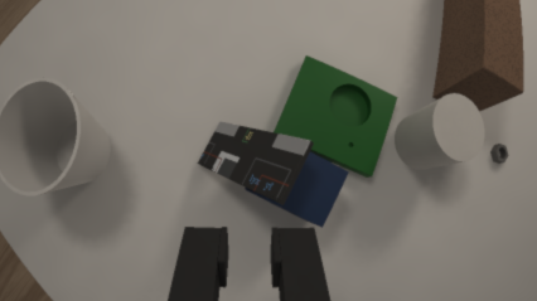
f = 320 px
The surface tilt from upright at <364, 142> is 90°.
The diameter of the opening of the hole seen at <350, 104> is 0.041m.
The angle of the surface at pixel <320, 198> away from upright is 90°.
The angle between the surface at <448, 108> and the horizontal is 0°.
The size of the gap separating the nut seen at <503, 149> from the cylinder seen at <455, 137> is 0.072m.
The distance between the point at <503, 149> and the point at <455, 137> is 0.136m.
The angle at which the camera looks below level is 81°.
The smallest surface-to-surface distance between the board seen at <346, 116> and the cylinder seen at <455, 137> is 0.013m.
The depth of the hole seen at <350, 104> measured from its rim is 0.011m.
